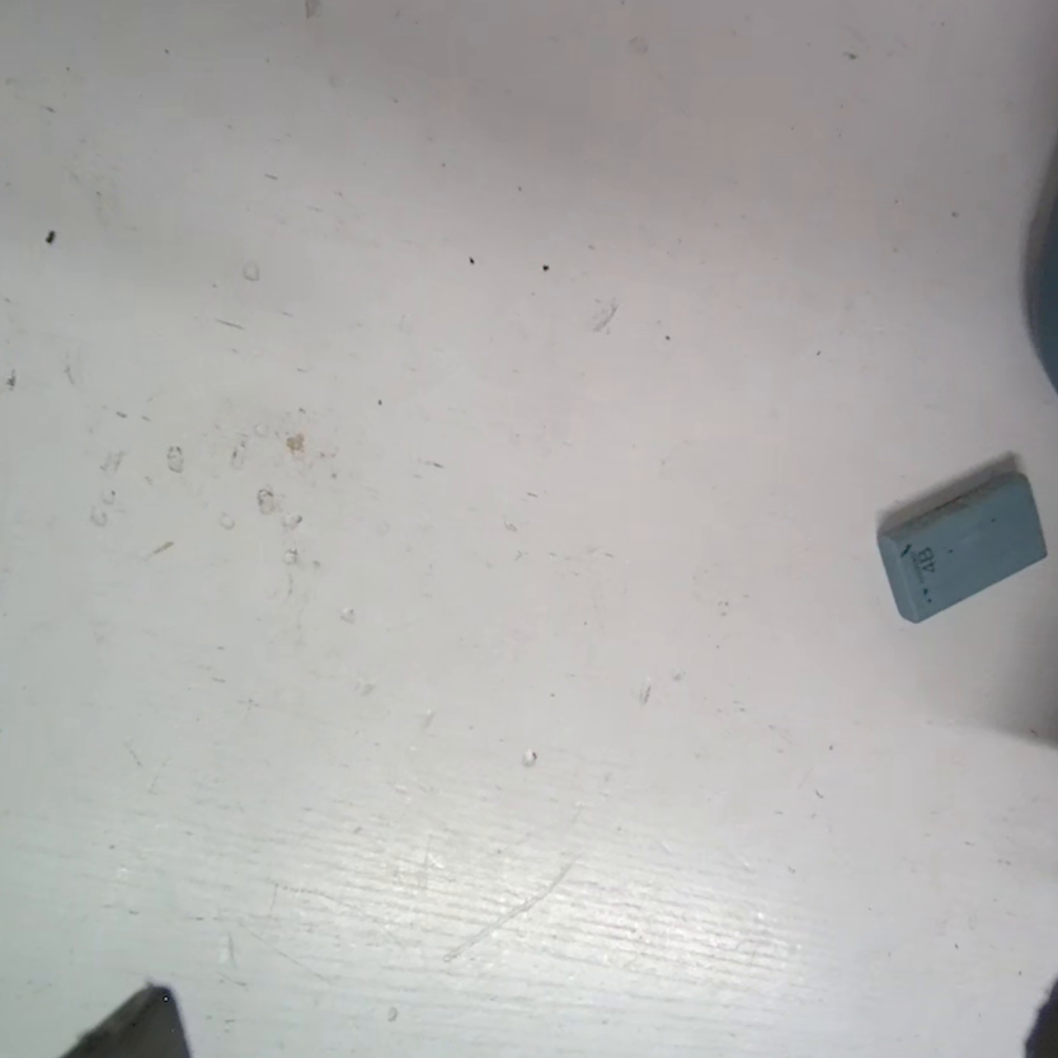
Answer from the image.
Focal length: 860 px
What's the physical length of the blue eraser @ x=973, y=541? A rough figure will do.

about 2 in

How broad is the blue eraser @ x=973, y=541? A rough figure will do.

about 1 in

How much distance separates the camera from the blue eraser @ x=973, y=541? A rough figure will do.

about 9 in

